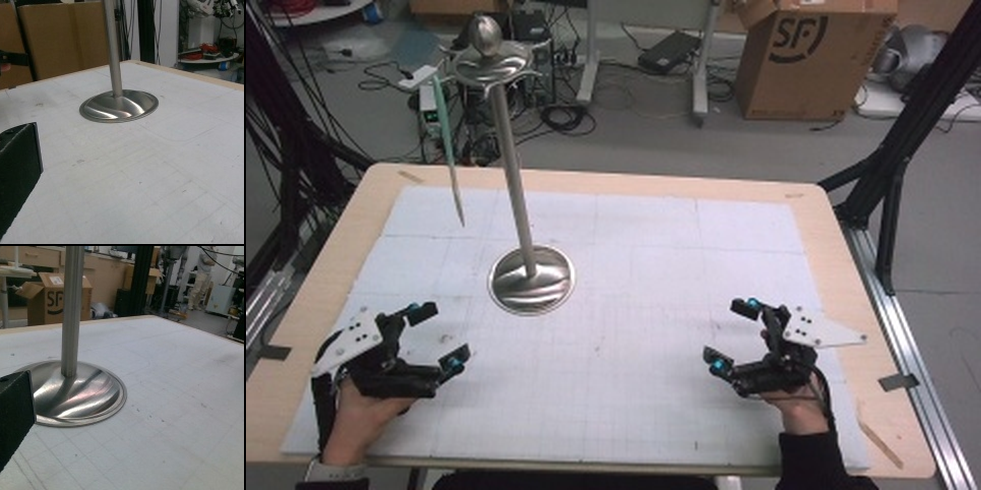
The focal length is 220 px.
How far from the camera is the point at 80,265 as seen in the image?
0.219 metres

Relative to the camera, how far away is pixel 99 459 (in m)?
0.183

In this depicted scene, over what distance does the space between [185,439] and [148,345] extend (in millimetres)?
281

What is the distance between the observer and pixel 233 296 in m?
5.202

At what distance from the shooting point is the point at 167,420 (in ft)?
0.812

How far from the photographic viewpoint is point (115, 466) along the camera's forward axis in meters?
0.180

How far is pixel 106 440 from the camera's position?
0.673 feet

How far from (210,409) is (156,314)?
3843 millimetres

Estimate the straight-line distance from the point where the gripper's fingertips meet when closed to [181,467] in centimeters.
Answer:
11.9

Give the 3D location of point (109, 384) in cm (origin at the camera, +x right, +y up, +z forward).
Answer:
(-1.7, -2.2, 28.6)

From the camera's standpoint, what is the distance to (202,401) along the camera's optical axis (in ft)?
0.979

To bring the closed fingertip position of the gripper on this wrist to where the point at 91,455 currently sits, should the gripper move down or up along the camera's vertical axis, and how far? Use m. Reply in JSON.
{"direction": "down", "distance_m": 0.066}

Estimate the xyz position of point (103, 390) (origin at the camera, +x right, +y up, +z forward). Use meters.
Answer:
(-0.023, -0.027, 0.271)

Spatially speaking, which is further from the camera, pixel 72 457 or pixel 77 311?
pixel 77 311

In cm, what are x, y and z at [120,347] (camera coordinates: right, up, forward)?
(-0.3, 4.1, 44.0)

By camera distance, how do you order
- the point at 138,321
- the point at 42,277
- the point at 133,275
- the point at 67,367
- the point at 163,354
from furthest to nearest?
the point at 42,277 → the point at 133,275 → the point at 138,321 → the point at 163,354 → the point at 67,367

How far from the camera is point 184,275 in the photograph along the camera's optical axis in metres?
4.680

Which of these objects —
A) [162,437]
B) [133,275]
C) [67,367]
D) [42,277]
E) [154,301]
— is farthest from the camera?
[154,301]

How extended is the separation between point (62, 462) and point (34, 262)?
2.841m

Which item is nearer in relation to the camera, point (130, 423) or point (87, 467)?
point (87, 467)

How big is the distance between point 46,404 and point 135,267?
1.451 m

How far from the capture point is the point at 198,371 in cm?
38.8

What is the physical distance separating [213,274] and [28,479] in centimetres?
590.3

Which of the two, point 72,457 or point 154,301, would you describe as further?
point 154,301

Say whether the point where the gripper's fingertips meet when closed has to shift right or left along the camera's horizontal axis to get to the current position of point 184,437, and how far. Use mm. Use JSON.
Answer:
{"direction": "right", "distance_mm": 56}

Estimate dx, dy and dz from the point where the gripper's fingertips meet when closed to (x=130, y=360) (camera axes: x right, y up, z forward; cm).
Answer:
(0.7, 2.1, 27.1)

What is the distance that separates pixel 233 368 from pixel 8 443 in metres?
0.439
